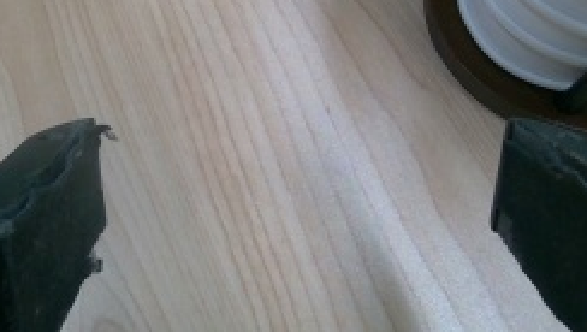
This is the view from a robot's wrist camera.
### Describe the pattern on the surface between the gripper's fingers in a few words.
pale wood grain with streaky lines

### Depth estimate for pixel (362, 92), please. In centimeters, please. Number only.
18.4

### Can you estimate how far pixel (270, 143) is from pixel (357, 179)? In centimeters, please. Number only.
3.2

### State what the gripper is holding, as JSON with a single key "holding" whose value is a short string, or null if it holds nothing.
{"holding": null}

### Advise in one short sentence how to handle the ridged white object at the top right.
Move the gripper toward the top right first, then grip its ridged sides gently and keep it upright.

